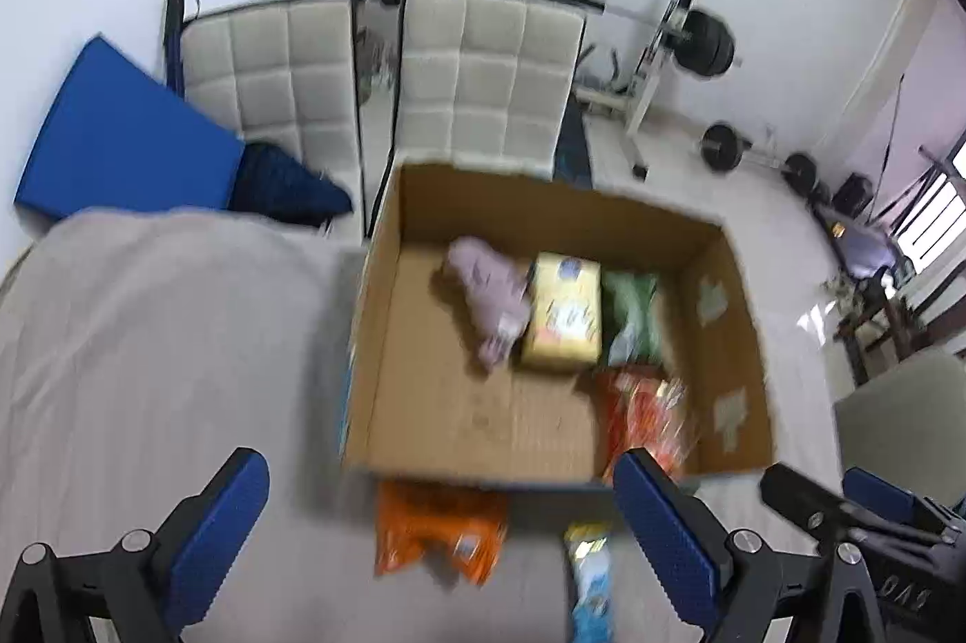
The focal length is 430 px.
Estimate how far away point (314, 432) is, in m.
0.337
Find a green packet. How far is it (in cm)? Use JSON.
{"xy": [630, 300], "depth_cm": 37.0}
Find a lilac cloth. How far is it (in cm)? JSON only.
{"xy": [491, 293], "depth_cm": 36.5}
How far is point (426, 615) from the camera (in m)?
0.274
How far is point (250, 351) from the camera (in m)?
0.364
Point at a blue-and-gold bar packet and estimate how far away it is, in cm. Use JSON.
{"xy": [590, 610], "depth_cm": 27.4}
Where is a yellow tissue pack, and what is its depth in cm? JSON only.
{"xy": [564, 310], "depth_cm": 36.3}
